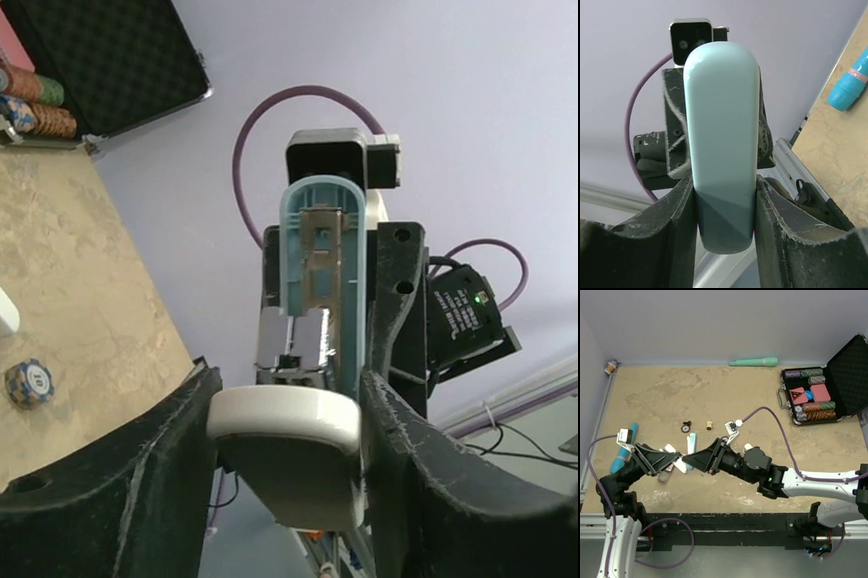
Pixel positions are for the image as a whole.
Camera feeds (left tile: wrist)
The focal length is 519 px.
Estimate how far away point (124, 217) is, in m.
0.870
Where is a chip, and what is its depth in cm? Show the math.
Position in the image: (26, 383)
Opposite edges: (9, 394), (51, 373)
Apparent size = sqrt((51 - 9)^2 + (394 - 373)^2) = 47 px
Actual size: about 3.8 cm
Depth = focal length * actual size / apparent size = 519 * 3.8 / 47 = 42.0 cm
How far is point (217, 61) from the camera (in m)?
0.835
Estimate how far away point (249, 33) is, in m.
0.828
